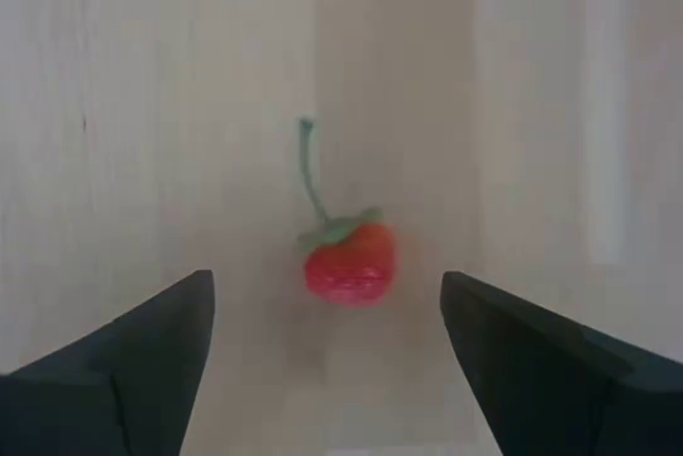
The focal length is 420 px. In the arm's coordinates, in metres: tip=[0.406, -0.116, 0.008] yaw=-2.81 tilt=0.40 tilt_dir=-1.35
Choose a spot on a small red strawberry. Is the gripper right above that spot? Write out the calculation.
Small red strawberry: pixel (350, 265)
Spot straight below the gripper: (317, 294)
Offset right in the picture ≈ 0.008 m
Offset up in the picture ≈ 0.008 m
Picture right, in the arm's axes = (cos(yaw), sin(yaw)) = (cos(-2.81), sin(-2.81)) = (-0.946, -0.326)
Picture up, in the arm's axes = (-sin(yaw), cos(yaw)) = (0.326, -0.946)
Move = offset right × picture right + offset up × picture up = 0.008 × (-0.946, -0.326) + 0.008 × (0.326, -0.946) = (-0.005, -0.010) m
New position = tip + move = (0.406, -0.116) + (-0.005, -0.010) = (0.401, -0.126) m
Length of the move = √((-0.005)² + (-0.010)²) = 0.011 m
Lined up (within 0.02 m)? 0.011 < 0.02, so yes
